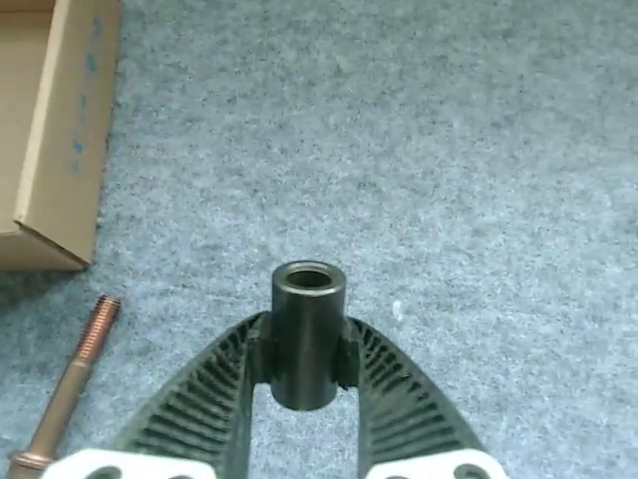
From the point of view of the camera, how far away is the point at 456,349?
7.93 inches

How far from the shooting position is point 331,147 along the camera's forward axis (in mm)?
232

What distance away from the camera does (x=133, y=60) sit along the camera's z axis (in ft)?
0.803

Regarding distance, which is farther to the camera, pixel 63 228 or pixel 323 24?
pixel 323 24

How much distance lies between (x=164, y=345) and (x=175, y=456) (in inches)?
5.12

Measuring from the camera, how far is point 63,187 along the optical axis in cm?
18.3

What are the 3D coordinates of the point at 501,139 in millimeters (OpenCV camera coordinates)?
(91, -53, 239)

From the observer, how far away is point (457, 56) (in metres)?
0.256

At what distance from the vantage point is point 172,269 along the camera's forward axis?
20.7 centimetres

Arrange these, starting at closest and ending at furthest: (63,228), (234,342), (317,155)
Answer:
(234,342)
(63,228)
(317,155)

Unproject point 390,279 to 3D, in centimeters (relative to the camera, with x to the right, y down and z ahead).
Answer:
(2.8, 1.9, 21.0)

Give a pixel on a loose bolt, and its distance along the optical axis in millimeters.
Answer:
[66,390], 180 millimeters

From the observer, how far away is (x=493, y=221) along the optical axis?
0.731 feet

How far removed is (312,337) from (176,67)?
19.7 centimetres

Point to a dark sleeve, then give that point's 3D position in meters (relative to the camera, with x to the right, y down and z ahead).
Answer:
[306,294], at (-0.005, 0.012, 0.102)

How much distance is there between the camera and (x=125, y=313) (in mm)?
200

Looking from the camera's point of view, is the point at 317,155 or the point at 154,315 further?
the point at 317,155

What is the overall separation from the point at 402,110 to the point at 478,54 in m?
0.060

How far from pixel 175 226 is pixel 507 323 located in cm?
16.1

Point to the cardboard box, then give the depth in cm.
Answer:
(60,129), 18.3 cm
